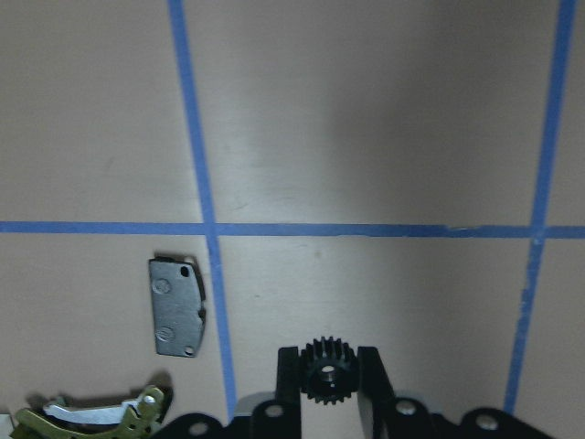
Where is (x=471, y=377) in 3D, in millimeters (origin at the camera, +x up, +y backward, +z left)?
(-132, -359, -150)

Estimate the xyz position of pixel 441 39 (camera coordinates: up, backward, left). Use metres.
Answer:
(0.115, -0.269, -0.093)

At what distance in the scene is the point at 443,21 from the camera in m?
0.265

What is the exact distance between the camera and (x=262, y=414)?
11.1cm

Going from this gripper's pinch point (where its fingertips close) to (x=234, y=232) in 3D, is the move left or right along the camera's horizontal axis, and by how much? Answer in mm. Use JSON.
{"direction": "left", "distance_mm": 59}

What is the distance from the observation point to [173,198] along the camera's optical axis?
0.322m

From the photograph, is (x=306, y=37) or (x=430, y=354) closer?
(x=306, y=37)

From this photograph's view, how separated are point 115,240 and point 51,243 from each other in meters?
0.055

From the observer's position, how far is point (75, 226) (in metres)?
0.337

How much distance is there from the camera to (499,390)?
362 mm

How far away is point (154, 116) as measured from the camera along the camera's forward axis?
30.1 cm

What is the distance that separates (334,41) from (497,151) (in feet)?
0.438

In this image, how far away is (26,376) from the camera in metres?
0.398

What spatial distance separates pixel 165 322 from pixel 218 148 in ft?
0.505

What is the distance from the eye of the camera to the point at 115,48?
11.27 inches

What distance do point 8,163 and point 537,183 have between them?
1.278 feet

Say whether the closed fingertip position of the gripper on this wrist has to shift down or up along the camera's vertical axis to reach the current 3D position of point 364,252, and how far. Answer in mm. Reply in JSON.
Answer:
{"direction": "up", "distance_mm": 33}

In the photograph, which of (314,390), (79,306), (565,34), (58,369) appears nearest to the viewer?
(314,390)

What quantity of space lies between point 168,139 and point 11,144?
122mm

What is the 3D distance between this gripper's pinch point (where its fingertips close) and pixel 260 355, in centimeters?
22.0

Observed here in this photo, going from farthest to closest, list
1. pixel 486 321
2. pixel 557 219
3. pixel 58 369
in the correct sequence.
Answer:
pixel 58 369, pixel 486 321, pixel 557 219

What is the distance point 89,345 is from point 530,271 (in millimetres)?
374

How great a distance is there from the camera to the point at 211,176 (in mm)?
314

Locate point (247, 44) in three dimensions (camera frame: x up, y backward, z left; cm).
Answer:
(11.6, -27.9, 3.1)

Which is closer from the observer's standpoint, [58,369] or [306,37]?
[306,37]

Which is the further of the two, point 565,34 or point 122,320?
point 122,320

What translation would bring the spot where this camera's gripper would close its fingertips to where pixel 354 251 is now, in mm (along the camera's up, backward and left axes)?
(34, -166, -33)
